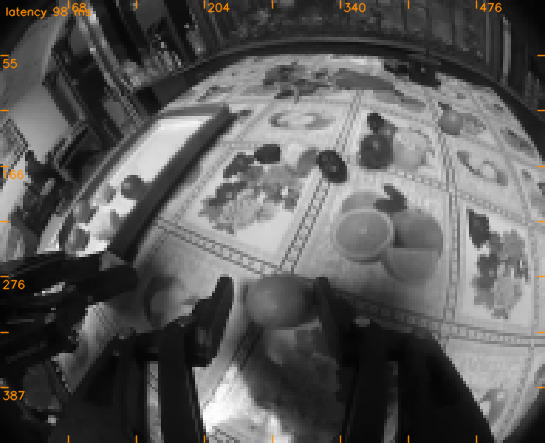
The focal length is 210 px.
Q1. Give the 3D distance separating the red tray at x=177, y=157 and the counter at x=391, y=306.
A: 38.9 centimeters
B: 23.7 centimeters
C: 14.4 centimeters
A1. B: 23.7 centimeters

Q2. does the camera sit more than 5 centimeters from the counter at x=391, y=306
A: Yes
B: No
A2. A: Yes

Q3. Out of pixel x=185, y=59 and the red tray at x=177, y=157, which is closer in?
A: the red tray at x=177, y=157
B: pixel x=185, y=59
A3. A: the red tray at x=177, y=157

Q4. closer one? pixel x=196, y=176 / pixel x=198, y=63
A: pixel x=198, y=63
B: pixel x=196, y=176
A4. B: pixel x=196, y=176

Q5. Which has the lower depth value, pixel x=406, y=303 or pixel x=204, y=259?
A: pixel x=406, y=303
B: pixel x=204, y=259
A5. A: pixel x=406, y=303

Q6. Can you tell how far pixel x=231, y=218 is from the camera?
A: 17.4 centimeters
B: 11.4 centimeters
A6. A: 17.4 centimeters

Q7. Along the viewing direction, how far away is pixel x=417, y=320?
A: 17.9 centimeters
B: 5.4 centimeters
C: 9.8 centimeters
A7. C: 9.8 centimeters

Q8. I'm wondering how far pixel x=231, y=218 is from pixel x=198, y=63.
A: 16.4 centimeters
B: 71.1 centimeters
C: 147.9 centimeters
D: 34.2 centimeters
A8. C: 147.9 centimeters

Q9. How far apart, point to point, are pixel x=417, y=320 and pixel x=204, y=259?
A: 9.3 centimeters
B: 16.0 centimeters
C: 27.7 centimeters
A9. B: 16.0 centimeters

